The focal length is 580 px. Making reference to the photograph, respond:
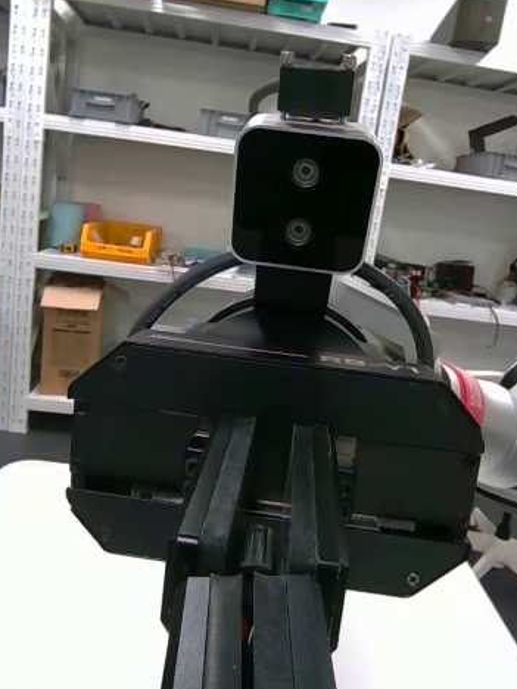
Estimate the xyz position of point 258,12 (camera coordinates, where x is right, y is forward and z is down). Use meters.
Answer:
(0.000, 2.037, -1.196)

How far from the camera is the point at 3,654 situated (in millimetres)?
583

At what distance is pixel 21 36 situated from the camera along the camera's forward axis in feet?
6.963

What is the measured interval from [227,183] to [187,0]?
31.45 inches

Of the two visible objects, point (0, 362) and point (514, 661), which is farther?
point (0, 362)

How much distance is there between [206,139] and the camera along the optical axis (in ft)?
7.458

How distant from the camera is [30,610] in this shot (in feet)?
2.116

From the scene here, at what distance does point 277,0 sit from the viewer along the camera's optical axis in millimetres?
2015

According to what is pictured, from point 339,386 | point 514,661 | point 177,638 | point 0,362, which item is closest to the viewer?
point 177,638

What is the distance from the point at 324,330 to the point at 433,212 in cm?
275.2

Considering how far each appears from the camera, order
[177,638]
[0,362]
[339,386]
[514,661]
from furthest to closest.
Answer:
[0,362], [514,661], [339,386], [177,638]

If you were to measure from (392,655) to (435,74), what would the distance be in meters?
2.428

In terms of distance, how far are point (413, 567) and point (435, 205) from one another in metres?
2.802

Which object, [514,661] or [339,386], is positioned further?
[514,661]

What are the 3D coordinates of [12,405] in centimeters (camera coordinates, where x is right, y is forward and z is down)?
(-104.7, 246.8, 26.0)

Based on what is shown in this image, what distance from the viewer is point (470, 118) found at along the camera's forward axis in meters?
2.628

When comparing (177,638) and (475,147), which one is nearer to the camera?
(177,638)

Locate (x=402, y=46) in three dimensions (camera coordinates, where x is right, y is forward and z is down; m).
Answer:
(0.551, 2.161, -1.140)

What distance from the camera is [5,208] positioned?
7.553 feet

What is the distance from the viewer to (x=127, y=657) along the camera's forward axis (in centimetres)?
60.2

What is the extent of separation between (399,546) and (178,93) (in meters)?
2.627

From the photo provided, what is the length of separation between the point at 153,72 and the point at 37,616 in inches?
92.85

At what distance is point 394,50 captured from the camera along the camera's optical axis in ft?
7.093
